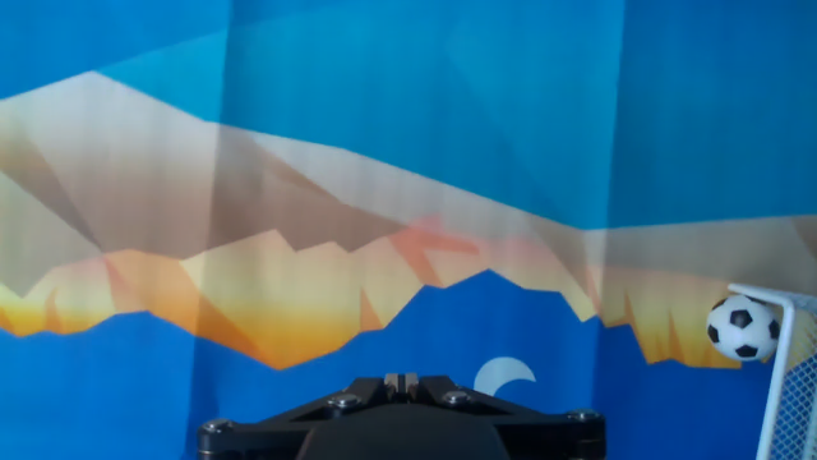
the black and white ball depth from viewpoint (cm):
30.8
